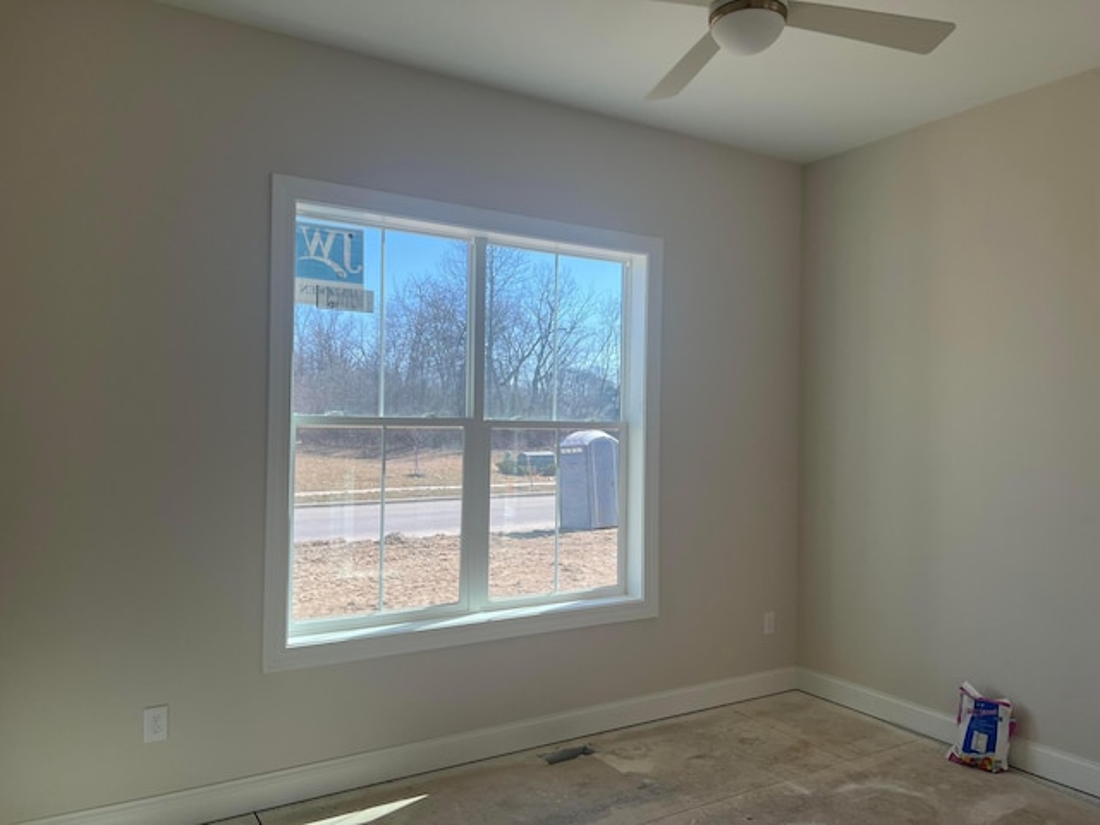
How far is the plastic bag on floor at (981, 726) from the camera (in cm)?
309.6
